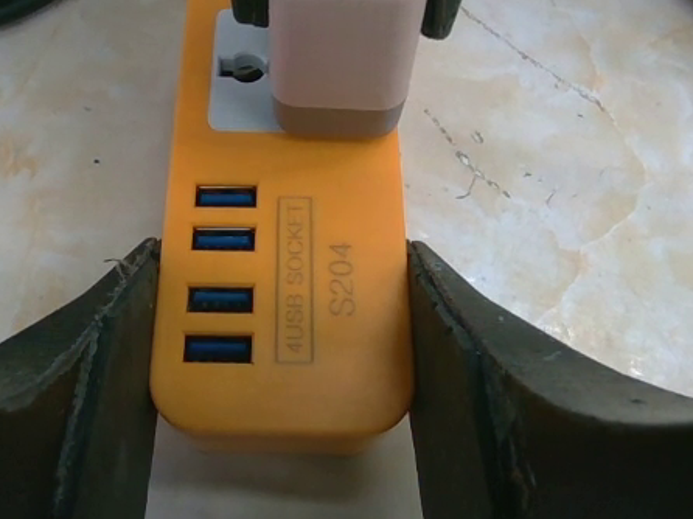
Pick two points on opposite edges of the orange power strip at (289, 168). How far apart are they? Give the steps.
True span: about 4.7 cm
Edges: (171, 158), (400, 178)
Span in the image = sqrt((400 - 171)^2 + (178 - 158)^2) = 230 px
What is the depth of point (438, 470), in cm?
11.1
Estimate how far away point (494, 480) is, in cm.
8.3
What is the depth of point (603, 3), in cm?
20.0
